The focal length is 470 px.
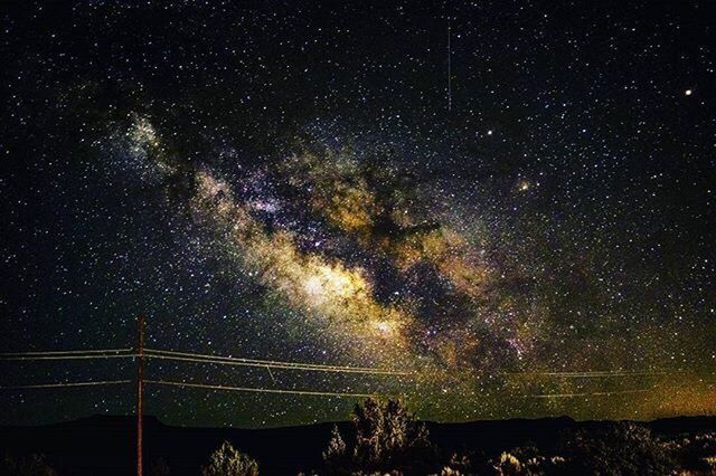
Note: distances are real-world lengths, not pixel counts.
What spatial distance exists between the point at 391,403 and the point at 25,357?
40.9 ft

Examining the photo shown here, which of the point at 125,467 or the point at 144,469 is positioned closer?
the point at 144,469

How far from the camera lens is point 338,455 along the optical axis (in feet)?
54.1

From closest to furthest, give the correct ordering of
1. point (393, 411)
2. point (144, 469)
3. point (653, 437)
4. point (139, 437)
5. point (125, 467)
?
point (139, 437) < point (393, 411) < point (653, 437) < point (144, 469) < point (125, 467)

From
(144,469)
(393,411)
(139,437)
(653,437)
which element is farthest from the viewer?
(144,469)

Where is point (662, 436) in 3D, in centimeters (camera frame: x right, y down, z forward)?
(1636, 1066, 2534)

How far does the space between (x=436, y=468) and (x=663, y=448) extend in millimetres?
8595

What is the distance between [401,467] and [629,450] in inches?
308

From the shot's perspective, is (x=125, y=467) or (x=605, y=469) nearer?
(x=605, y=469)

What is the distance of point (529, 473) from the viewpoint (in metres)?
13.1

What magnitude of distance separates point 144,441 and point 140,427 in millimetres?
39129

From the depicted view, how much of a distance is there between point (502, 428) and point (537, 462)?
1454 inches

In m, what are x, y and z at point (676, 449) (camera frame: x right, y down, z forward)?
(11.95, 7.96, 17.73)

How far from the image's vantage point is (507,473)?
45.8 feet

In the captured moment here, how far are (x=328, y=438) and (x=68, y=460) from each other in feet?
69.1

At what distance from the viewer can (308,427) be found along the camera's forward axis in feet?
176

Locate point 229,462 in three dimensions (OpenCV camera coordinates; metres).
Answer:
(-4.53, 7.93, 16.70)

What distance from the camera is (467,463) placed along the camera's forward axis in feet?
53.5

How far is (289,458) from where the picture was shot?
116 feet

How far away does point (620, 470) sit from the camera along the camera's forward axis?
14.0m

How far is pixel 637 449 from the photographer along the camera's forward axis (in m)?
16.2

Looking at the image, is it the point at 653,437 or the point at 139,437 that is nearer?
the point at 139,437

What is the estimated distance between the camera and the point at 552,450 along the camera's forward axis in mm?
19016
